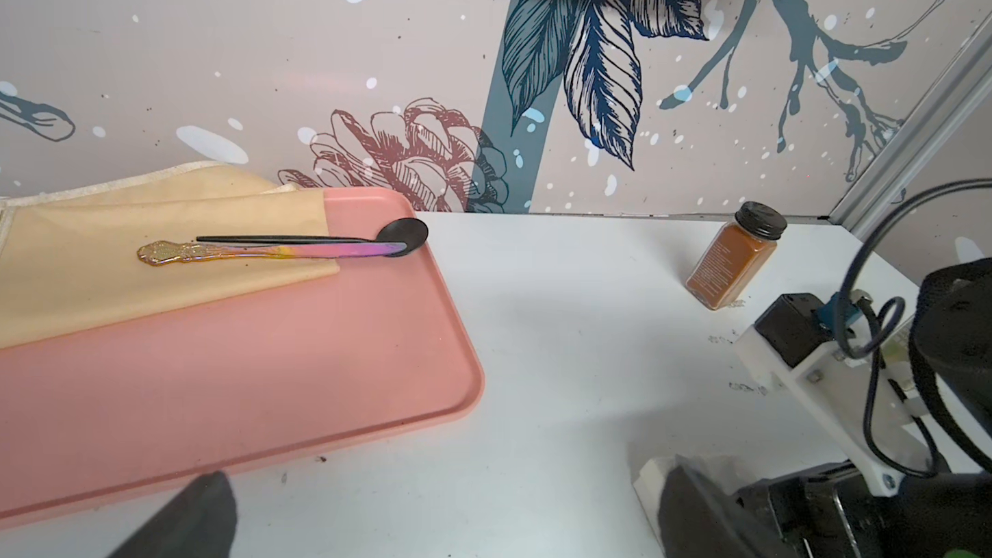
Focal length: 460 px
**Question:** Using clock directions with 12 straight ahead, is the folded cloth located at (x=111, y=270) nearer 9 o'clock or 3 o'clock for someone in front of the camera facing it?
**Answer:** 3 o'clock

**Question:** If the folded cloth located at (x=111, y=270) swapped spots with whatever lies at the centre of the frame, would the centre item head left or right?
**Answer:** left

